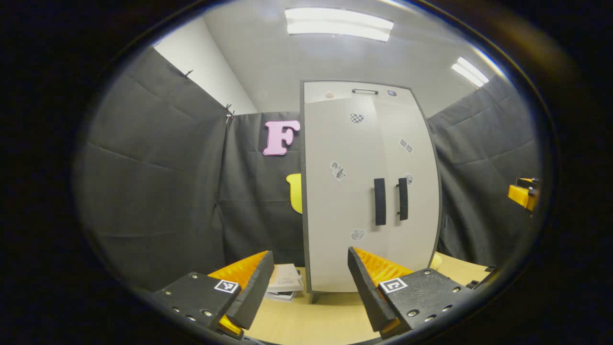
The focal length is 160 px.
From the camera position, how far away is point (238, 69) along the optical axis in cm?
178.5

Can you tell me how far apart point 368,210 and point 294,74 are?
2.629 m

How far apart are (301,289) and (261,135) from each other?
4.065 feet

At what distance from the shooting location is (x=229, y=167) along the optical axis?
1097 millimetres

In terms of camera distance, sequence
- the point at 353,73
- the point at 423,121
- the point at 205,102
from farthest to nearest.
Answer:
the point at 353,73 > the point at 205,102 > the point at 423,121

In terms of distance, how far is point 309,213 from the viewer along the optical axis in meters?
0.478

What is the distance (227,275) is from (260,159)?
1.144 meters

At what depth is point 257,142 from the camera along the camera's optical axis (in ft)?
3.920

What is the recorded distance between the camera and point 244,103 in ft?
7.592

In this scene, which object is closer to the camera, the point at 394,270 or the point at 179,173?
the point at 394,270

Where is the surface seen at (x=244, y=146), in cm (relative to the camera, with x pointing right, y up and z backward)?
(-51.0, 25.2, -117.2)

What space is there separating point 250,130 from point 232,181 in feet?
1.715

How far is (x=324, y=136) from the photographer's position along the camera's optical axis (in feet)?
1.683

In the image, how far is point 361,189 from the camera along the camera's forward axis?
45.9cm

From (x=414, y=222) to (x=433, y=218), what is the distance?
4.23 inches

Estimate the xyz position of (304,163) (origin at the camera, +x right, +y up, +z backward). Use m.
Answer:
(-0.008, 0.041, -0.514)

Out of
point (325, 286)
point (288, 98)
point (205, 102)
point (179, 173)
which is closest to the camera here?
point (325, 286)

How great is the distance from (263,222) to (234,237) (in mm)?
263

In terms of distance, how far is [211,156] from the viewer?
39.36 inches

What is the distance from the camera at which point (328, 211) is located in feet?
1.524

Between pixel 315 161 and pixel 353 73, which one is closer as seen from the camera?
pixel 315 161

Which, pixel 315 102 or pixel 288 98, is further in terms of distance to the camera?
pixel 288 98

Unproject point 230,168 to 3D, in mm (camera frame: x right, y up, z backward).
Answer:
(-602, 48, -1096)
